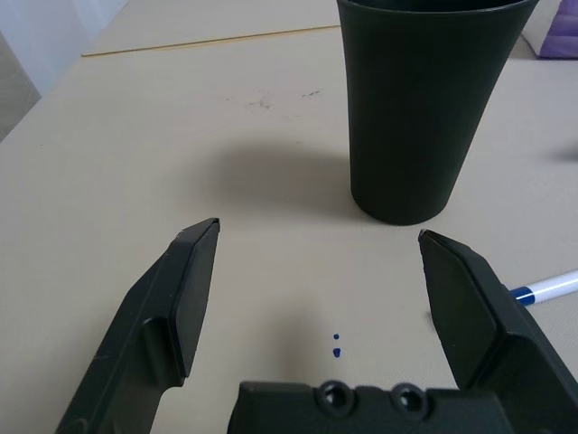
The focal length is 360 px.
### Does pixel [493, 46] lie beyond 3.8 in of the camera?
yep

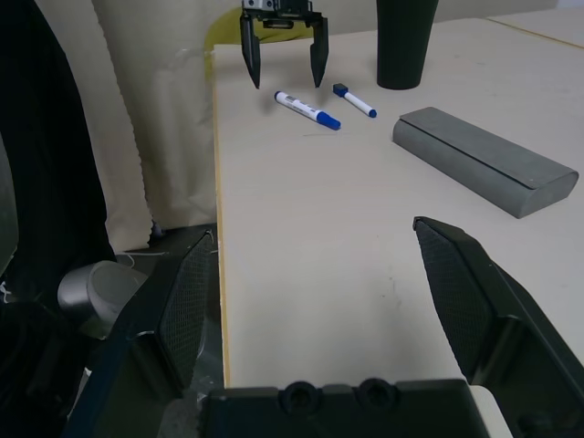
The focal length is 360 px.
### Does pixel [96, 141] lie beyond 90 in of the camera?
nope

